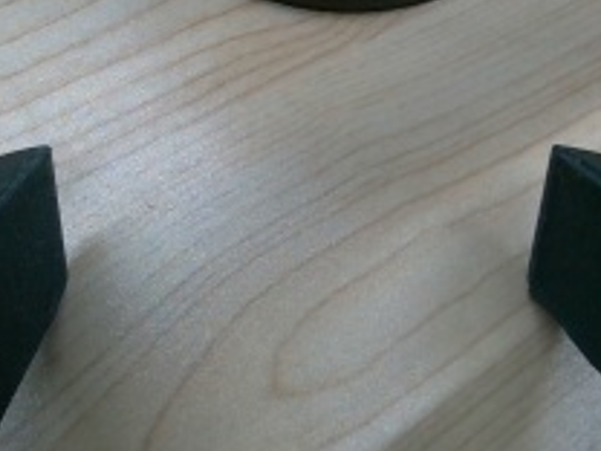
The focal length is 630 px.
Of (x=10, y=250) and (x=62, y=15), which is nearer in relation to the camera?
(x=10, y=250)

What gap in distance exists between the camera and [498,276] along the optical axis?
0.344 feet

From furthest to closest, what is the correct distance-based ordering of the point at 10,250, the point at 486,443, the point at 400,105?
the point at 400,105, the point at 486,443, the point at 10,250

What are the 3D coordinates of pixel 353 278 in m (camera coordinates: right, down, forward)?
(0.008, 0.009, 0.103)

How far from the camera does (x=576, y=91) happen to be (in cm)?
12.1

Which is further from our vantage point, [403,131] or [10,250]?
[403,131]

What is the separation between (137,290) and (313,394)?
32 millimetres

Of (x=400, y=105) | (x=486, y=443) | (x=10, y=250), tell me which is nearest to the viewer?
(x=10, y=250)

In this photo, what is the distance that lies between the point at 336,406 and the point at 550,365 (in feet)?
0.111

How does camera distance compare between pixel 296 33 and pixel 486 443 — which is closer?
pixel 486 443

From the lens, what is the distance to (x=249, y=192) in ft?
0.351

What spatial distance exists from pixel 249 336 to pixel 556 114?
0.070 m

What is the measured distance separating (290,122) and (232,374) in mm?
45

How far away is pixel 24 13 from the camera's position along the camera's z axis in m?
0.118

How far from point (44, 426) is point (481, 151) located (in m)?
0.085

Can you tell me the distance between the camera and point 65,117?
110 millimetres

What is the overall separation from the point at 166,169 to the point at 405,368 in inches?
2.02

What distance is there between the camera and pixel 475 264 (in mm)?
105

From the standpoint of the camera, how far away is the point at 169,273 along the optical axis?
100 mm

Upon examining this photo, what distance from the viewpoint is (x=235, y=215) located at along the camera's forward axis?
0.345ft

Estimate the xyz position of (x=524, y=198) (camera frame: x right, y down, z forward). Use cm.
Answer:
(3.8, -0.5, 11.1)

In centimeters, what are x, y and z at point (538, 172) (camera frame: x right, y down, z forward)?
(4.2, -1.0, 11.3)

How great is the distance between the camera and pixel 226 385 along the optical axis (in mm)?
94
